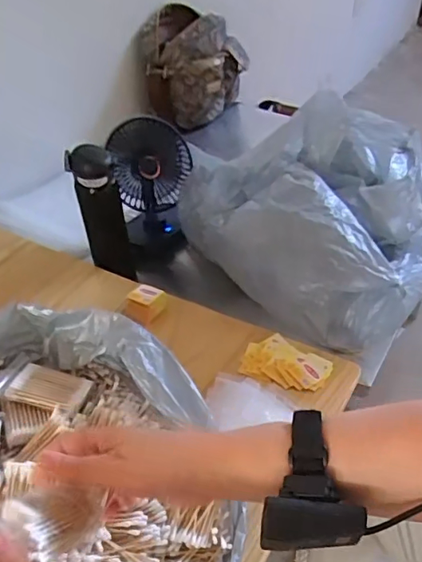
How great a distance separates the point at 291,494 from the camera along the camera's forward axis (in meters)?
0.321

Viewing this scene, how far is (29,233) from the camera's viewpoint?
1071 mm

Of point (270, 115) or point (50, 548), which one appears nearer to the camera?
point (50, 548)

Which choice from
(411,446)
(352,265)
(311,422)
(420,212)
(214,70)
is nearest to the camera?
(411,446)

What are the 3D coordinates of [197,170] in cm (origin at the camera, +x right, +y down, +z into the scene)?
(-1.2, -17.2, 97.5)

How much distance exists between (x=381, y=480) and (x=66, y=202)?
2.856 ft

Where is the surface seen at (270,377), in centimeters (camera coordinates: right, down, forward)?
(8.5, 13.6, 70.9)

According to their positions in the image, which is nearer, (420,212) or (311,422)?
(311,422)

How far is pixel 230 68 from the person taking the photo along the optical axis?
1478 millimetres

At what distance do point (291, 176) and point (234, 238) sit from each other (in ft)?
0.423

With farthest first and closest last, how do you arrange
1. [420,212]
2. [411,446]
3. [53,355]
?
[420,212] → [53,355] → [411,446]

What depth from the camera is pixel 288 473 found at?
34.0 centimetres

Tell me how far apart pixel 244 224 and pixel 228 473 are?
51.7 cm

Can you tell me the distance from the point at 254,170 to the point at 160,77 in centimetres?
48.9

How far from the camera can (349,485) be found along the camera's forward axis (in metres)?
0.331

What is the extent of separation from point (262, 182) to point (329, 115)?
16.2 cm

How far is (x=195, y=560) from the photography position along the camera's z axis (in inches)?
18.44

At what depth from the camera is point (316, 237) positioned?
767 mm

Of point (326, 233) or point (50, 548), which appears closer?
point (50, 548)

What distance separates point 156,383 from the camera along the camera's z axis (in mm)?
539

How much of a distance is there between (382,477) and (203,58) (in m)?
1.284

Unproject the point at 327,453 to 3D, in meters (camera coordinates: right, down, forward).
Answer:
(0.082, 0.120, 0.338)

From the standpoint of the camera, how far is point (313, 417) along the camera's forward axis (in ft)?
1.191
